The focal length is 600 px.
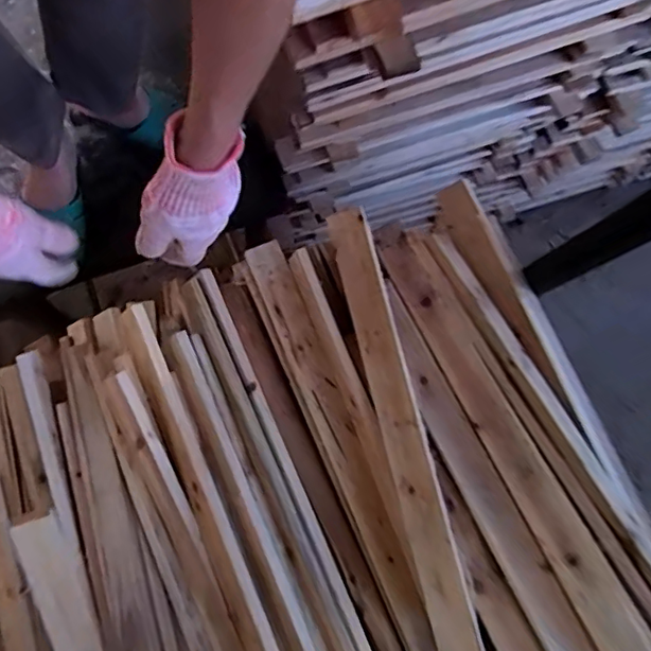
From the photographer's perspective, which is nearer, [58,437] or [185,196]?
[185,196]

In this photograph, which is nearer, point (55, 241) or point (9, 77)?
point (55, 241)

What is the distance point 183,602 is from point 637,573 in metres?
0.488

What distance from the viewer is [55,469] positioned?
71.1 centimetres

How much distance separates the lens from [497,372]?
680 millimetres

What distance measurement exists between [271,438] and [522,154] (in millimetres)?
787

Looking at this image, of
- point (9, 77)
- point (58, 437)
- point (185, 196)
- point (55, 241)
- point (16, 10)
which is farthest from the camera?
point (16, 10)

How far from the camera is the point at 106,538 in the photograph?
2.312 feet

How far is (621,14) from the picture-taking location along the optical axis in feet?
2.498

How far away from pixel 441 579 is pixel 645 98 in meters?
0.840

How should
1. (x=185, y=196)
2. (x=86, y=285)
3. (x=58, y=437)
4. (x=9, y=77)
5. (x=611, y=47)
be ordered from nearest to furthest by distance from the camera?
(x=185, y=196) < (x=9, y=77) < (x=58, y=437) < (x=611, y=47) < (x=86, y=285)

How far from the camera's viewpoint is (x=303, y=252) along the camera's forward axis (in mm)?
687

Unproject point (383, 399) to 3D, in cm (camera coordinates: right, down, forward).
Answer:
(5.9, 7.7, 64.8)

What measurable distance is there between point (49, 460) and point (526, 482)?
539mm

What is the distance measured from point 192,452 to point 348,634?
0.831 feet

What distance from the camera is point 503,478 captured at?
2.095 ft

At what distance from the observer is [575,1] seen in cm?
67.8

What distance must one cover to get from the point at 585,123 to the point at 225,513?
86.5 cm

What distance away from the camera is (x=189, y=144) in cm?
41.1

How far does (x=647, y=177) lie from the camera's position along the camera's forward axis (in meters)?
1.564

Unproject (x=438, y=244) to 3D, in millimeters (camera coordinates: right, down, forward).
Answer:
(132, -98, 722)

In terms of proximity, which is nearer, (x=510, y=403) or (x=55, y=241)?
(x=55, y=241)

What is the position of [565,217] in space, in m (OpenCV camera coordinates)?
(0.644, -0.295, 1.669)
